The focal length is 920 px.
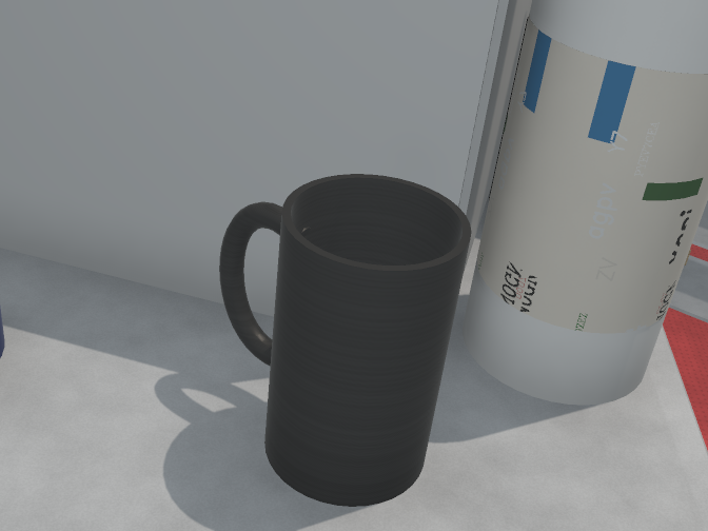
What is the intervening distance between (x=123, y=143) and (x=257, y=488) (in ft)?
0.55

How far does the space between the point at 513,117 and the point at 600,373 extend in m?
0.12

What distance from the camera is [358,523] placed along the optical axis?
338 mm

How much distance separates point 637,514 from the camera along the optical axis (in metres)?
0.36

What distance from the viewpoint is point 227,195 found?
0.41m

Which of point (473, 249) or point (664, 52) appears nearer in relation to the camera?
point (664, 52)

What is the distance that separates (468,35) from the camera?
34.7 cm

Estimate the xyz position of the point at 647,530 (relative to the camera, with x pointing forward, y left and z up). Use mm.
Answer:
(351, -111, -101)

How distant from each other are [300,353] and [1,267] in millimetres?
208

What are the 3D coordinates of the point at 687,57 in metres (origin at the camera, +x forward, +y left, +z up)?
(0.322, -0.116, 0.073)

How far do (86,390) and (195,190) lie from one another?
0.331 ft

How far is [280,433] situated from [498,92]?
0.18 metres

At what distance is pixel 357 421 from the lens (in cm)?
32.1

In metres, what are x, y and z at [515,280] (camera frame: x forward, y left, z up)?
(0.391, -0.069, -0.006)

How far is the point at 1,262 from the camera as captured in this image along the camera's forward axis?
45.2cm

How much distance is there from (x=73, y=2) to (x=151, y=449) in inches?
7.41

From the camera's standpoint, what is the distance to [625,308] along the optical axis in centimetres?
38.2

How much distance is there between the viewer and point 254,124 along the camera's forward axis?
39.0 centimetres

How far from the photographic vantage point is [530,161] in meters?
0.37
